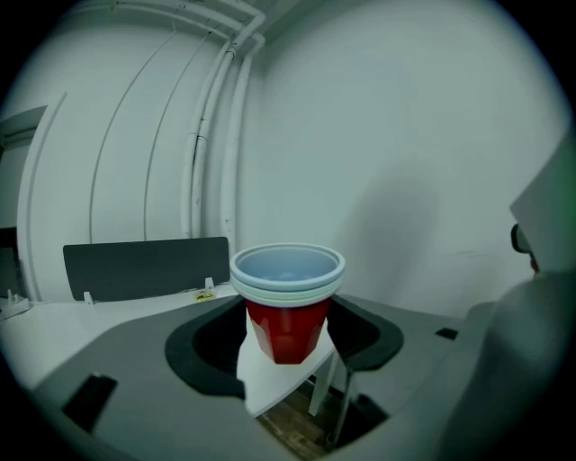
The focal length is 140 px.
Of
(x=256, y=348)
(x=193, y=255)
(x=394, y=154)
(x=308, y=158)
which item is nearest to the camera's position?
(x=256, y=348)

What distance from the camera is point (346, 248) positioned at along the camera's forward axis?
51.3cm

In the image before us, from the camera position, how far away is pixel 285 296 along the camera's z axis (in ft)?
0.19

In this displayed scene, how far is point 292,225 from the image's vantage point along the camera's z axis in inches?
28.16

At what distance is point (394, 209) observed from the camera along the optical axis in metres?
0.39

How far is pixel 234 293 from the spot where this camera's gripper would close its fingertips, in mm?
563

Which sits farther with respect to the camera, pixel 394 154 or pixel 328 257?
pixel 394 154

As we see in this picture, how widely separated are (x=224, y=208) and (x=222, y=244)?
194 mm

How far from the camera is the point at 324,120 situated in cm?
54.7

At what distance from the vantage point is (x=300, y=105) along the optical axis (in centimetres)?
64.4

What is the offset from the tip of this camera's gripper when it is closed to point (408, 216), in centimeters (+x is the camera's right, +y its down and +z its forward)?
(37.7, -10.1, 24.6)

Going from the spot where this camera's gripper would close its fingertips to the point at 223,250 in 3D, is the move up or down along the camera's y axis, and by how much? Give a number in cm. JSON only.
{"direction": "down", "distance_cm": 4.5}

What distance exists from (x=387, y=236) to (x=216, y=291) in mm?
737

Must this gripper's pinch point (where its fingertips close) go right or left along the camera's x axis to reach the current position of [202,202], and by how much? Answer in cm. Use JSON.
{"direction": "left", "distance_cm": 48.1}

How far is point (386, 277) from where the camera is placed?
0.41 metres

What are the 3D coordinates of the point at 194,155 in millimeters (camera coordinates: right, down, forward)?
(-484, -393, 571)

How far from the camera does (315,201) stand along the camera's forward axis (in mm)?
612

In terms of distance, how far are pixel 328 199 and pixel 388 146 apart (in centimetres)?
31.0

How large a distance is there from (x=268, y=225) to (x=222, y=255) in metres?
0.33

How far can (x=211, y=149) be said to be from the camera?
68.6 centimetres

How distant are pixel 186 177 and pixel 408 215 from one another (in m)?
0.92

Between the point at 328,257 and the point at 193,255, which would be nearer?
the point at 328,257

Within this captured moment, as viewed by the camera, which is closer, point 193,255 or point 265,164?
point 193,255

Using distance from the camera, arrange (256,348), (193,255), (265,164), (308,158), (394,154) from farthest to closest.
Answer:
1. (265,164)
2. (308,158)
3. (193,255)
4. (394,154)
5. (256,348)

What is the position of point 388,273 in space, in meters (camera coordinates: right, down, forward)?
(0.347, 0.147, 0.402)

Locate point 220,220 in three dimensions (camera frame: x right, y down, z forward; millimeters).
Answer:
(-360, -59, 682)

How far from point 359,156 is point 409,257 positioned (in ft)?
1.33
